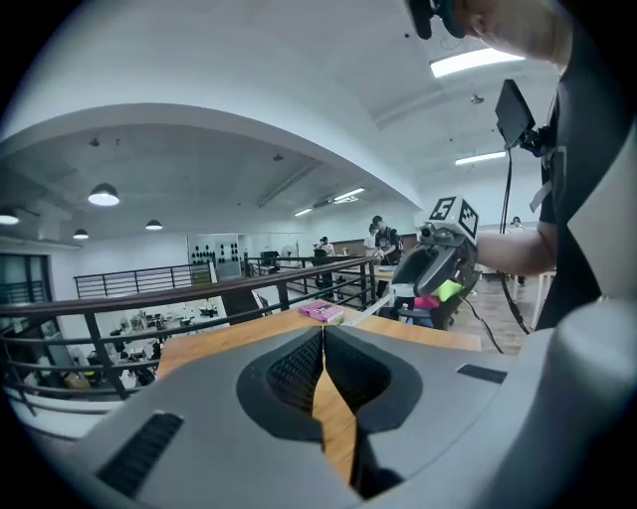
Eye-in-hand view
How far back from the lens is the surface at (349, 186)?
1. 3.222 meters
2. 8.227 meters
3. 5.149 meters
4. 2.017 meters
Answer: 3. 5.149 meters
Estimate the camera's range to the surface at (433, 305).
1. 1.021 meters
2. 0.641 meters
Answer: 1. 1.021 meters
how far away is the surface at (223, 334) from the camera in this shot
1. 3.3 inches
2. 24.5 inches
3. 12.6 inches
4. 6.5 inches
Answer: 2. 24.5 inches
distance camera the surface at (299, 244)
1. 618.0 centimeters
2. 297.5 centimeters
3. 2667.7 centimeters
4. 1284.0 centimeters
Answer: 1. 618.0 centimeters
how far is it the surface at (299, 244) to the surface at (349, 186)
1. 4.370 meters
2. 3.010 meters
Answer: 2. 3.010 meters
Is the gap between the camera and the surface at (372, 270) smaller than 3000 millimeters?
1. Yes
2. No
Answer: 1. Yes
